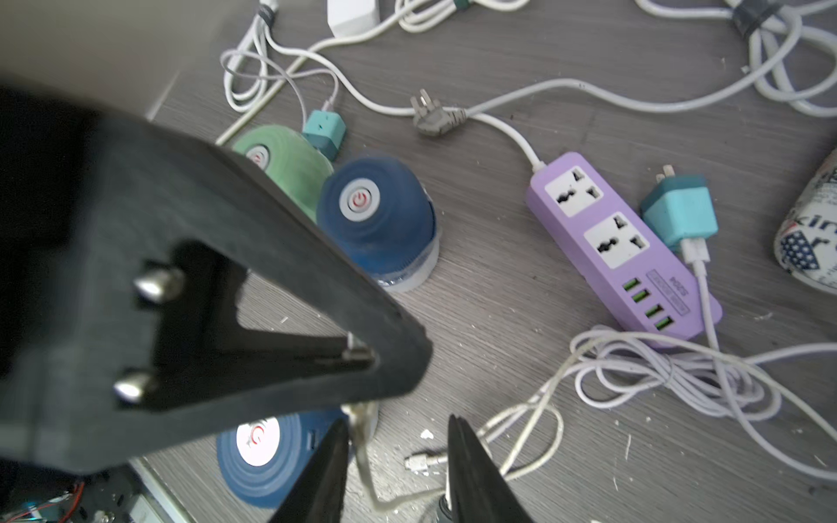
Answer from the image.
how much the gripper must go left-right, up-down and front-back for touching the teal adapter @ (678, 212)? 7.8 inches to the right, 1.0 inches up and 5.7 inches forward in the hand's frame.
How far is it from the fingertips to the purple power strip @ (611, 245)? Around 8.7 inches, I'd say.
